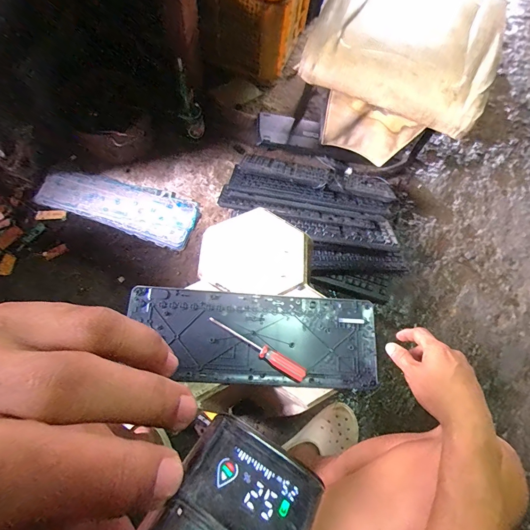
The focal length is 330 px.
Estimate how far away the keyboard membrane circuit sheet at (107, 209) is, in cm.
90.4
